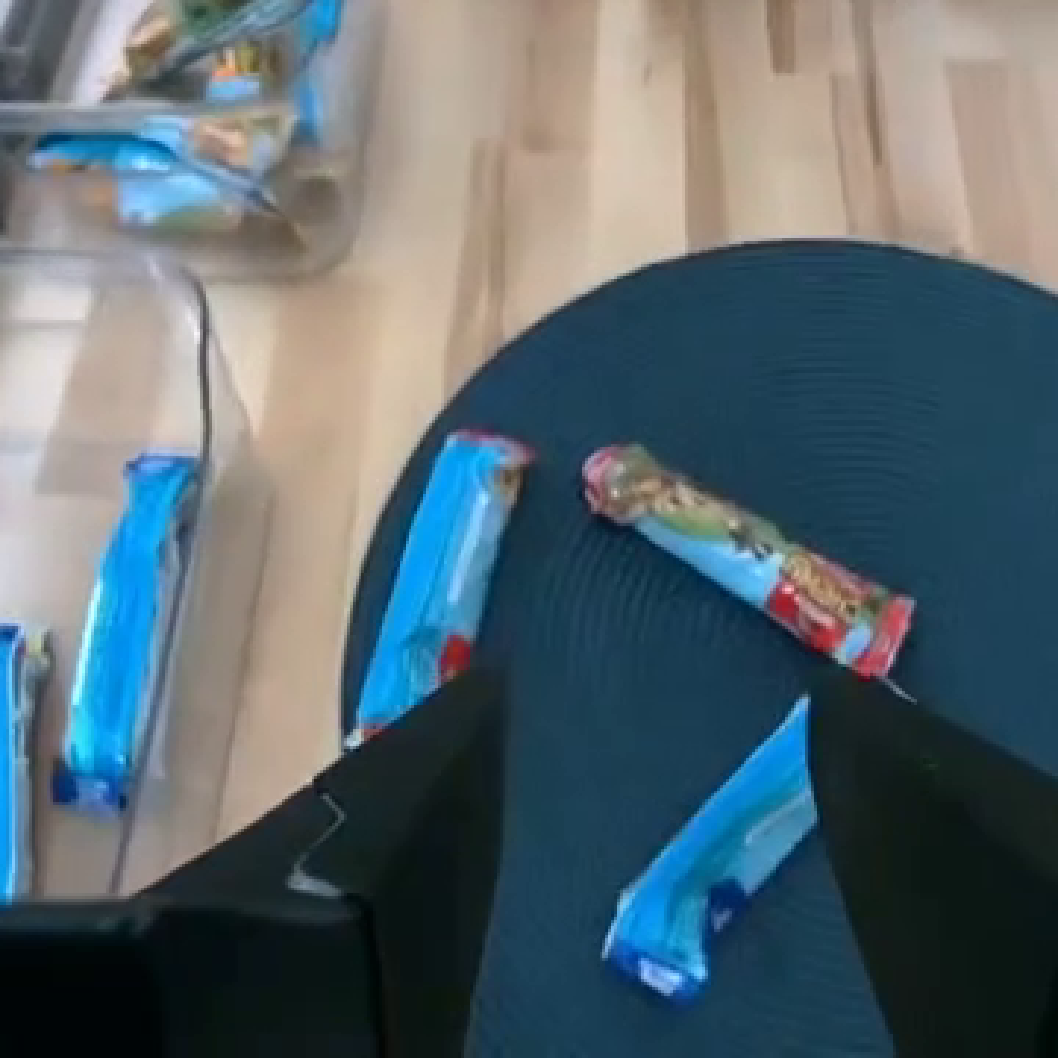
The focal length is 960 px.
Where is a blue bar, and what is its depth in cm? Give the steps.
Location: (439, 583)
Edges: (395, 583), (482, 609)
Span in the image = sqrt((482 - 395)**2 + (609 - 583)**2) = 91 px
Real span ~ 3.2 cm
Distance = focal length * real span / span in the image = 960 * 3.2 / 91 = 33.8 cm
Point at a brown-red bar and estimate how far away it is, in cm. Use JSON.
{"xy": [747, 559], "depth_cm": 34.1}
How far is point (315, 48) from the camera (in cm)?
43.0
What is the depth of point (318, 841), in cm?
6.5
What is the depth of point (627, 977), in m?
0.304
